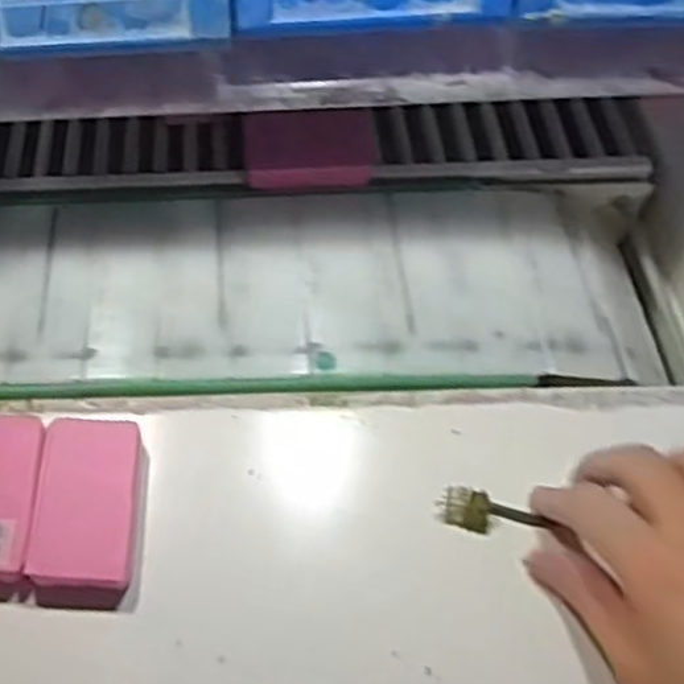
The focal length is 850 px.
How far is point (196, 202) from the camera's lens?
1.568 ft

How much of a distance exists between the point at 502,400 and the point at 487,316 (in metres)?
0.04

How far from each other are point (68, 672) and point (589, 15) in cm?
36.0

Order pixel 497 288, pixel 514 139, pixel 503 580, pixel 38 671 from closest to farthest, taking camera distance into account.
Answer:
pixel 38 671
pixel 503 580
pixel 497 288
pixel 514 139

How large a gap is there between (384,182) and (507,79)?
10.7 centimetres

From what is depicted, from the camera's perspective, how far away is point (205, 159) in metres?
0.50

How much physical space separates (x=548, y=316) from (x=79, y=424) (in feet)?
0.79

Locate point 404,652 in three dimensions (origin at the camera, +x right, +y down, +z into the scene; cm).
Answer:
(2.2, 12.4, 39.0)

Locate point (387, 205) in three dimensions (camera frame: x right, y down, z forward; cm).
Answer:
(2.5, -7.9, 48.5)

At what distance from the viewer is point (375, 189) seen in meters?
0.49

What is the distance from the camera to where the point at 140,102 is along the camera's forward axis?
0.38 m

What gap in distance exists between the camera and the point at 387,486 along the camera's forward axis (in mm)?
421

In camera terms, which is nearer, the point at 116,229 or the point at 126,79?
the point at 126,79

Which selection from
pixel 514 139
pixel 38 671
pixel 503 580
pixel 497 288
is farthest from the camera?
pixel 514 139

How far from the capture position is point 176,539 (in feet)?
1.30

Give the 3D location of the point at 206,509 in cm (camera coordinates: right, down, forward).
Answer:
(-6.4, 7.4, 40.5)

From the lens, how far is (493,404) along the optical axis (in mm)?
448

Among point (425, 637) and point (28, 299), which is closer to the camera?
point (425, 637)

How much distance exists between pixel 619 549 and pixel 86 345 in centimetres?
24.8

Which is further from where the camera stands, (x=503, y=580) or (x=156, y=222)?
(x=156, y=222)

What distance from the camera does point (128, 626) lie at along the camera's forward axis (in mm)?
379

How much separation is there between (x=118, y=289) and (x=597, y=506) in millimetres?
242

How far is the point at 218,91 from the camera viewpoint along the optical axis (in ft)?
1.27
